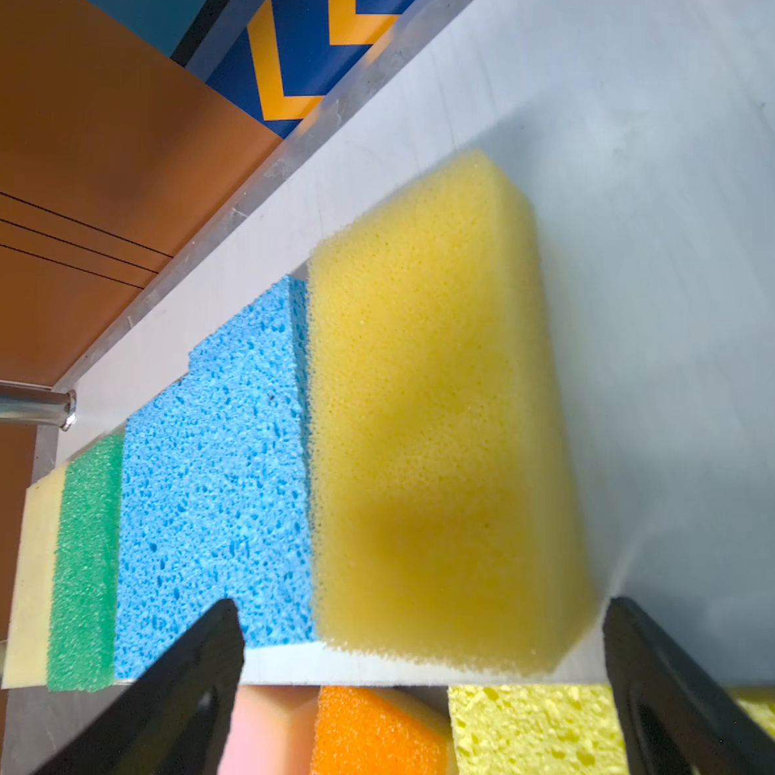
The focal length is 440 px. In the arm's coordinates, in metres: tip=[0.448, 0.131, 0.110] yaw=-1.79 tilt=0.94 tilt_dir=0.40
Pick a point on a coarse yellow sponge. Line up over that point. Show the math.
Coarse yellow sponge: at (548, 729)
Where the gripper would land: (439, 612)
Gap right in the image ≈ -0.008 m (measured in the arm's xy plane; from this camera angle, the point appears right of the landing spot)
Gap up in the image ≈ -0.048 m
Image right, in the arm's axes = (cos(yaw), sin(yaw)) = (cos(-1.79), sin(-1.79)) = (-0.217, -0.976)
Image up, in the arm's axes = (-sin(yaw), cos(yaw)) = (0.976, -0.217)
Move = gap right · image right + gap up · image up = -0.008 · (-0.217, -0.976) + (-0.048) · (0.976, -0.217) = (-0.045, 0.018) m
Goal = tip + move = (0.448, 0.131) + (-0.045, 0.018) = (0.403, 0.149) m
Length of the move = √((-0.045)² + 0.018²) = 0.048 m
Lined up before the move (within 0.02 m)? 0.048 ≥ 0.02, so no
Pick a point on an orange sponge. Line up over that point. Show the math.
Orange sponge: at (381, 732)
Where the gripper would land: (439, 612)
Gap right in the image ≈ -0.078 m
Gap up in the image ≈ -0.065 m
Image right, in the arm's axes = (cos(yaw), sin(yaw)) = (cos(-1.79), sin(-1.79)) = (-0.217, -0.976)
Image up, in the arm's axes = (-sin(yaw), cos(yaw)) = (0.976, -0.217)
Move = gap right · image right + gap up · image up = -0.078 · (-0.217, -0.976) + (-0.065) · (0.976, -0.217) = (-0.047, 0.090) m
Goal = tip + move = (0.448, 0.131) + (-0.047, 0.090) = (0.401, 0.221) m
Length of the move = √((-0.047)² + 0.090²) = 0.102 m
Lined up before the move (within 0.02 m)? 0.102 ≥ 0.02, so no
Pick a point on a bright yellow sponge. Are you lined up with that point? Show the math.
Bright yellow sponge: at (447, 523)
Where the gripper would land: (439, 612)
Gap right in the image ≈ 0.003 m
Gap up in the image ≈ 0.018 m
Image right, in the arm's axes = (cos(yaw), sin(yaw)) = (cos(-1.79), sin(-1.79)) = (-0.217, -0.976)
Image up, in the arm's axes = (-sin(yaw), cos(yaw)) = (0.976, -0.217)
Move = gap right · image right + gap up · image up = 0.003 · (-0.217, -0.976) + 0.018 · (0.976, -0.217) = (0.017, -0.007) m
Goal = tip + move = (0.448, 0.131) + (0.017, -0.007) = (0.465, 0.124) m
Length of the move = √(0.017² + (-0.007)²) = 0.018 m
Lined up (within 0.02 m)? 0.018 < 0.02, so yes
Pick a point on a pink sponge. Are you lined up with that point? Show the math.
Pink sponge: at (275, 713)
Where the gripper would land: (439, 612)
Gap right in the image ≈ -0.137 m
Gap up in the image ≈ -0.070 m
Image right, in the arm's axes = (cos(yaw), sin(yaw)) = (cos(-1.79), sin(-1.79)) = (-0.217, -0.976)
Image up, in the arm's axes = (-sin(yaw), cos(yaw)) = (0.976, -0.217)
Move = gap right · image right + gap up · image up = -0.137 · (-0.217, -0.976) + (-0.070) · (0.976, -0.217) = (-0.039, 0.149) m
Goal = tip + move = (0.448, 0.131) + (-0.039, 0.149) = (0.409, 0.280) m
Length of the move = √((-0.039)² + 0.149²) = 0.154 m
Lined up (within 0.02 m)? 0.154 ≥ 0.02, so no
